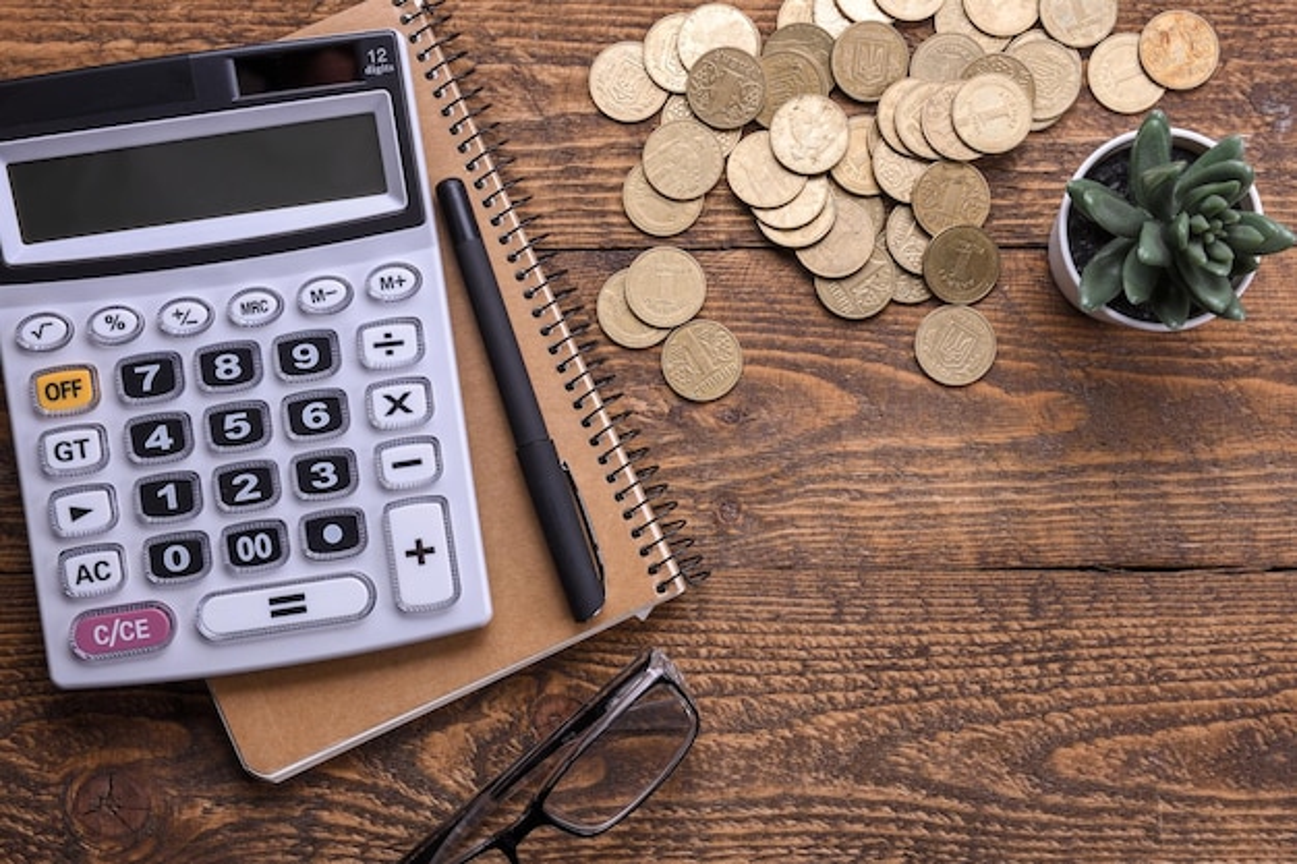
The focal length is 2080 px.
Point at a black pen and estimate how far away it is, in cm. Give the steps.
Position in the image: (525, 415)
Edges: (446, 183), (595, 614)
Size in pixels = √((595 - 446)² + (614 - 183)²) = 456 px
Physical size ≈ 13.5 cm
Distance = focal length · physical size / size in pixels = 2080 · 13.5 / 456 = 61.6 cm
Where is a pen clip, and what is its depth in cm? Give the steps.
Position in the image: (585, 521)
Edges: (564, 461), (606, 583)
Size in pixels = √((606 - 564)² + (583 - 461)²) = 129 px
Physical size ≈ 3.8 cm
Distance = focal length · physical size / size in pixels = 2080 · 3.8 / 129 = 61.3 cm
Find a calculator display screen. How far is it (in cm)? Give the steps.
Position in the image: (199, 177)
Edges: (17, 202), (382, 152)
Size in pixels = √((382 - 17)² + (202 - 152)²) = 368 px
Physical size ≈ 10.6 cm
Distance = focal length · physical size / size in pixels = 2080 · 10.6 / 368 = 59.9 cm
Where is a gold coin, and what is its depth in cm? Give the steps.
Position in the image: (1051, 75)
Edges: (1041, 38), (1061, 114)
Size in pixels = √((1061 - 1041)² + (114 - 38)²) = 79 px
Physical size ≈ 2.4 cm
Distance = focal length · physical size / size in pixels = 2080 · 2.4 / 79 = 63.2 cm
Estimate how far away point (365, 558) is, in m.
0.597
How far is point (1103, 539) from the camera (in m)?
0.632
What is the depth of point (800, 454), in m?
0.634
